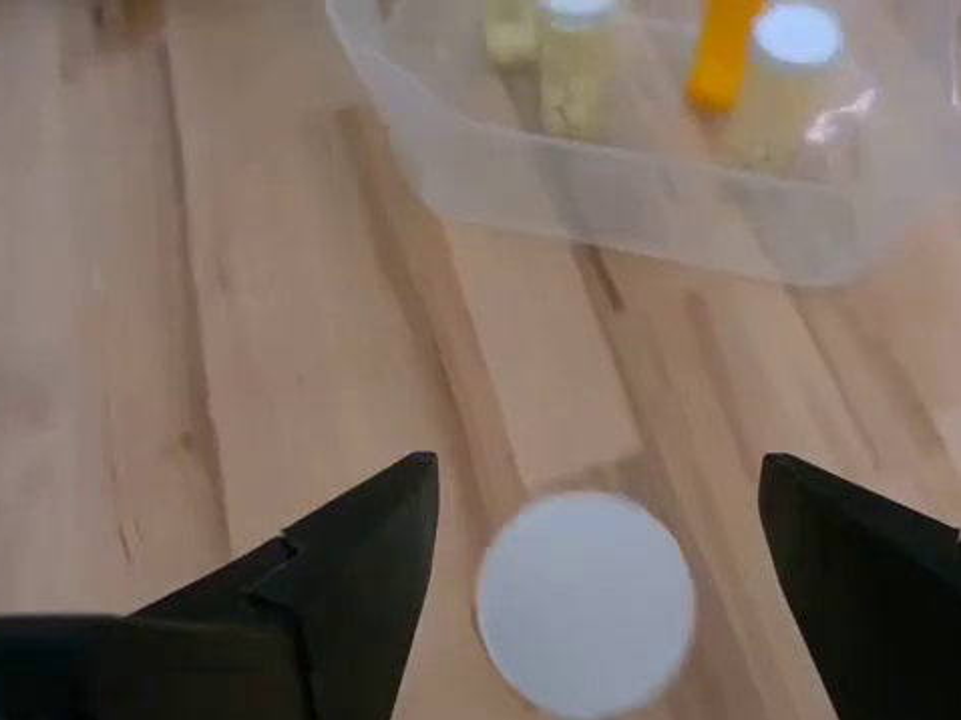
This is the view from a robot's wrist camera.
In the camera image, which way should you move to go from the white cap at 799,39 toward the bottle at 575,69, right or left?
Left.
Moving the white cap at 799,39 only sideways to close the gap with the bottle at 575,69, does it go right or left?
Left.
